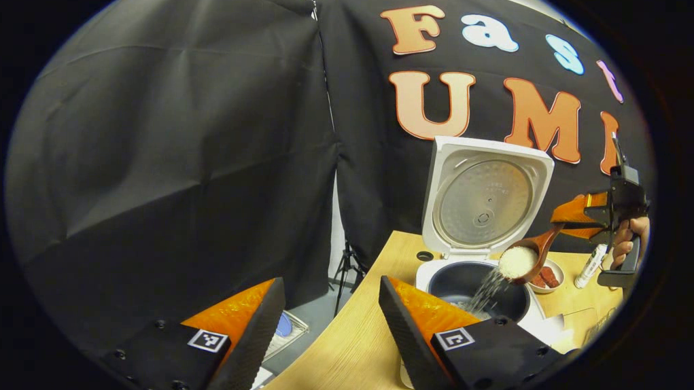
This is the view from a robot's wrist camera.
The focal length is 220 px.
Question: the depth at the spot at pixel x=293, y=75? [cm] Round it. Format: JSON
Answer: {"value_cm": 69}

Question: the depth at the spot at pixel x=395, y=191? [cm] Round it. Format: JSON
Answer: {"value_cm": 98}

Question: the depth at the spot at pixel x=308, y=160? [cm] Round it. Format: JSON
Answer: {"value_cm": 85}

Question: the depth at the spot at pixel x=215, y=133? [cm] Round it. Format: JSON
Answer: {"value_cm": 44}

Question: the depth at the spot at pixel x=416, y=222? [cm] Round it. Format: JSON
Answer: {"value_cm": 96}

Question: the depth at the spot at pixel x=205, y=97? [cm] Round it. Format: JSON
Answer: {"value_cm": 39}

